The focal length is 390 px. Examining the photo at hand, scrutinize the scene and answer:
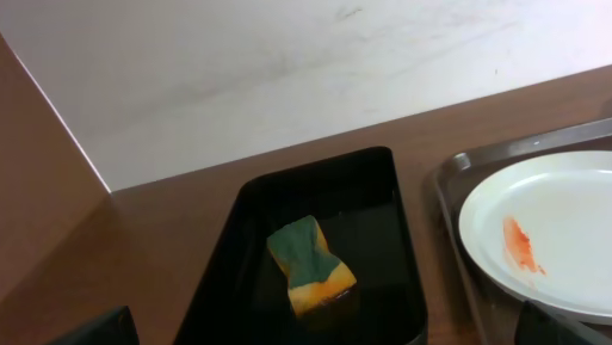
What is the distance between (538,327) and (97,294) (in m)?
0.501

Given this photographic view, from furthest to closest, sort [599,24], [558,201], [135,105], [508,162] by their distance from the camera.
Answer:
[135,105]
[599,24]
[508,162]
[558,201]

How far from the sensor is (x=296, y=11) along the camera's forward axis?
1.812ft

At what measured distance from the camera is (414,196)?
1.349 ft

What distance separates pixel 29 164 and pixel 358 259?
571 millimetres

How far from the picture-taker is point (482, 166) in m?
0.411

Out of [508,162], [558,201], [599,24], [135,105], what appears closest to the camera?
[558,201]

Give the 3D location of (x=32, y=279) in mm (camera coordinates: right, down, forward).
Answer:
(-386, 153, 563)

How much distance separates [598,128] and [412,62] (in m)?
0.259

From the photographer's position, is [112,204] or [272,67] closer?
[272,67]

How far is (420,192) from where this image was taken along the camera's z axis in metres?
0.412

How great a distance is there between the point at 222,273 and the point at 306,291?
0.317ft

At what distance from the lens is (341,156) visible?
0.461 metres

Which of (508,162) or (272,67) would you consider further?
(272,67)

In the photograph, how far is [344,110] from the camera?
0.616 metres

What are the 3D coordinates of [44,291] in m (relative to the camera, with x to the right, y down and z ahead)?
(-0.343, 0.158, 0.522)

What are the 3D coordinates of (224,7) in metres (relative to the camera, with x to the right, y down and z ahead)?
(-0.114, -0.234, 0.566)

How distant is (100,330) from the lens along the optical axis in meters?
0.082

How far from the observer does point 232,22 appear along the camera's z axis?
57.5 cm

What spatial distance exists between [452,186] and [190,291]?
0.296 m

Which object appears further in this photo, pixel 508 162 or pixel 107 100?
pixel 107 100

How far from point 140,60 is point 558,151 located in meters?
0.597

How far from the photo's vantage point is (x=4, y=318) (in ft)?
1.640
